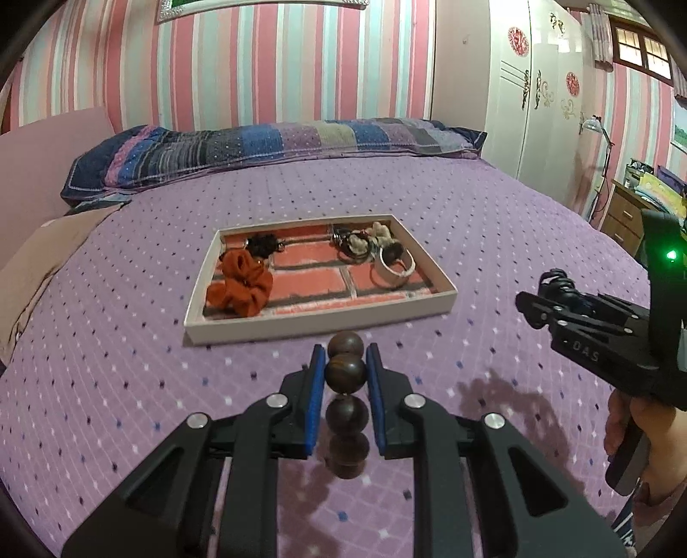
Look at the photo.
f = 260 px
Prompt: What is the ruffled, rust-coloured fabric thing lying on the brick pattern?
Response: It looks like a hair scrunchie.

Prompt: Next: the purple dotted bedspread @ (129, 386) or the spot at (441, 282), which is closer to the camera? Answer in a sentence.
Response: Comparing the purple dotted bedspread @ (129, 386) with the spot at (441, 282), the nearer to the camera is the purple dotted bedspread @ (129, 386).

Prompt: The spot at (529, 185) vs the spot at (285, 407): how much deeper into the scene is the first? Answer in a sentence.
Response: Compared with the spot at (285, 407), the spot at (529, 185) is farther from the lens by 57.6 inches.

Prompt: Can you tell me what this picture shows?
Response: A gripper holds a string of dark round beads over a bed, where a shallow tray of hair accessories sits, while a hand on the right holds another black device.

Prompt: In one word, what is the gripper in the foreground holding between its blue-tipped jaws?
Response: Beads

Prompt: Camera distance of the white tray @ (318, 324)? Answer in a sentence.
Response: Along the camera's viewing axis, the white tray @ (318, 324) is 11.4 inches out.

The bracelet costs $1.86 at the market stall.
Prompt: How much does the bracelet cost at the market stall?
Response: It costs $1.86.

Prompt: Does the camera see the long patchwork pillow @ (275, 148) at a greater distance than the orange scrunchie @ (241, 286)?
Response: yes

